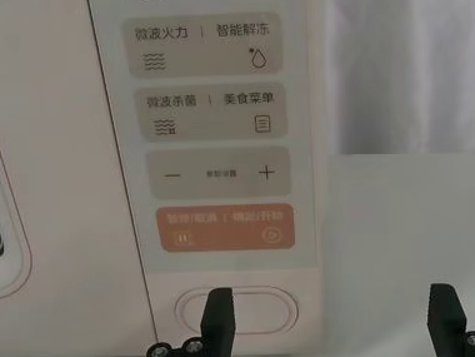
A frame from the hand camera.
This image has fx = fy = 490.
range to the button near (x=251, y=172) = 20.4 centimeters
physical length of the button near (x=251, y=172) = 5.8 centimeters
